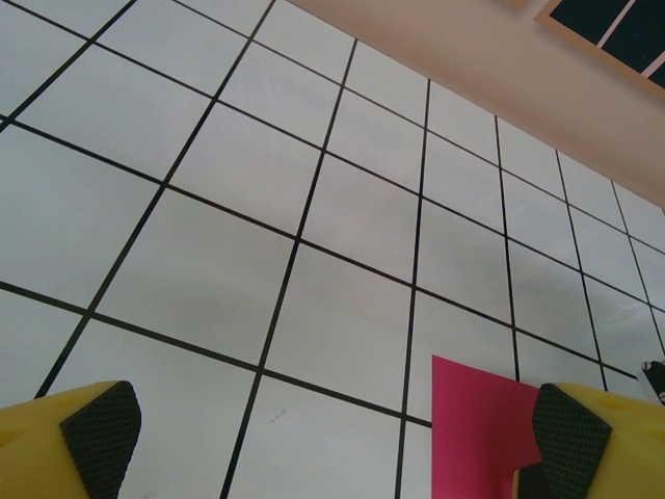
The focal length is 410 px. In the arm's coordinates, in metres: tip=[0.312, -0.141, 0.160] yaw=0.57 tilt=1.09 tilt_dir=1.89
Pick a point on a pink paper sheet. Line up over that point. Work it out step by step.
Pink paper sheet: at (483, 441)
Where the gripper would land: (209, 464)
Offset right in the picture ≈ 0.182 m
Offset up in the picture ≈ 0.021 m
Picture right, in the arm's axes = (cos(yaw), sin(yaw)) = (cos(0.57), sin(0.57)) = (0.842, 0.540)
Picture up, in the arm's axes = (-sin(yaw), cos(yaw)) = (-0.540, 0.842)
Move = offset right · picture right + offset up · picture up = 0.182 · (0.842, 0.540) + 0.021 · (-0.540, 0.842) = (0.142, 0.116) m
Goal = tip + move = (0.312, -0.141) + (0.142, 0.116) = (0.454, -0.025) m
Length of the move = √(0.142² + 0.116²) = 0.183 m
Lined up to begin with (within 0.02 m)? 0.183 ≥ 0.02, so no
